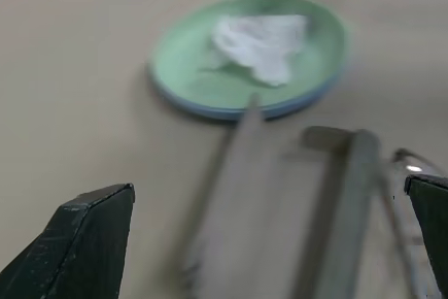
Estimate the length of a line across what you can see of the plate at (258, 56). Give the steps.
Actual span ≈ 18.6 cm
Endpoints: (152, 63), (346, 52)
Span in the image = √((346 - 152)² + (63 - 52)²) = 194 px
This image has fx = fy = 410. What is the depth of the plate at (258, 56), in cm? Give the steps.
Depth = focal length · actual span / span in the image = 410 · 18.6 / 194 = 39.3 cm
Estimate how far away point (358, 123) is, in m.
0.340
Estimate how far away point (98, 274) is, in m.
0.077
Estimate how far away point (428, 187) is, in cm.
9.5
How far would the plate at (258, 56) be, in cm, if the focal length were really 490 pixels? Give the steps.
Depth = focal length · actual span / span in the image = 490 · 18.6 / 194 = 47.0 cm
